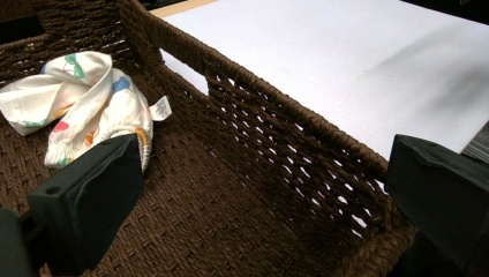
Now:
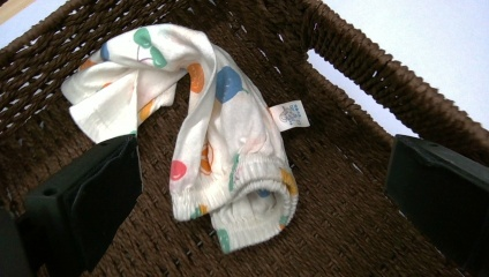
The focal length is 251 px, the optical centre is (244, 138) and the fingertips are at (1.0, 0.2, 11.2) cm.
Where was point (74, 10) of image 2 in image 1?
[32, 43]
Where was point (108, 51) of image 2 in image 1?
[46, 67]
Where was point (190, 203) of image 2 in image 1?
[62, 152]
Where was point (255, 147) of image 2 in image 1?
[127, 121]
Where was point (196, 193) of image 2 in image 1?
[71, 149]
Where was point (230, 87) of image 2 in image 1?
[120, 86]
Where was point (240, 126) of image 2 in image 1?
[120, 108]
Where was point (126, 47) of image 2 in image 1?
[58, 63]
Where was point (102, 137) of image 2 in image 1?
[14, 118]
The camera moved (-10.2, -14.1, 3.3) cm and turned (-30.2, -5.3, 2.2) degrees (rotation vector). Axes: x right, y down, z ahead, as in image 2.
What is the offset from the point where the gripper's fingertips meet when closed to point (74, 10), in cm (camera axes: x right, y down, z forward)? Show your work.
Match in image 1: (32, 43)
Lens distortion: small
Without the rotation = (32, 43) rotated by (30.2, 5.3, -2.2) degrees = (-17, -135)
Shift in y = -135 - 10 = -145 px
Pixels from centre = -135 - 138 = -273 px
Depth = (focal length * move down - pixels from centre * move ahead) / shift = (251 * (-14.1) - (-273) * 3.3) / (-145) = (-3539.1 - (-900.9)) / (-145) = -2638.2 / (-145) = 18.2 cm
Right of the camera ≈ -12.5 cm
Down from the camera ≈ -9.4 cm
From the fingertips = (right, down, depth) - fingertips = (-12.5, -9.4, 18.2) - (1.0, 0.2, 11.2) = (-13.5, -9.6, 7.0) cm
Between the fingers? no
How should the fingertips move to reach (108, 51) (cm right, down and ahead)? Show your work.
Match in image 1: (46, 67)
Lens distortion: small
Without the rotation = (46, 67) rotated by (30.2, 5.3, -2.2) degrees = (16, -95)
Shift in y = -95 - 51 = -146 px
Pixels from centre = -95 - 138 = -233 px
Depth = (focal length * move down - pixels from centre * move ahead) / shift = (251 * (-14.1) - (-233) * 3.3) / (-146) = (-3539.1 - (-768.9)) / (-146) = -2770.2 / (-146) = 19.0 cm
Right of the camera ≈ -10.4 cm
Down from the camera ≈ -6.7 cm
From the fingertips = (right, down, depth) - fingertips = (-10.4, -6.7, 19.0) - (1.0, 0.2, 11.2) = (-11.4, -6.9, 7.8) cm
Between the fingers? no
